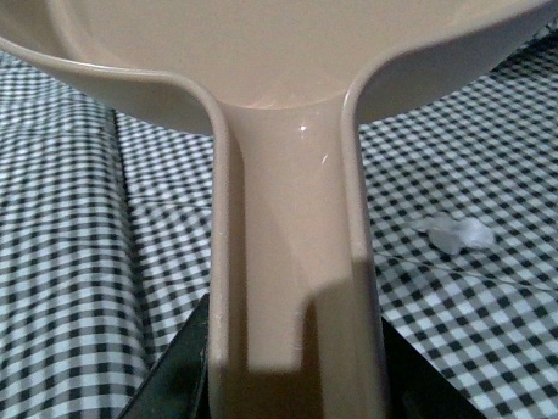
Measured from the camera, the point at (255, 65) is 7in away.
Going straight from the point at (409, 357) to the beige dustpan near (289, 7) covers 5in.
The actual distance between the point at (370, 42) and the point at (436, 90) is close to 2in.
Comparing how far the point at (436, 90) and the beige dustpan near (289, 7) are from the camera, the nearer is the point at (436, 90).
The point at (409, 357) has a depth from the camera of 3in.
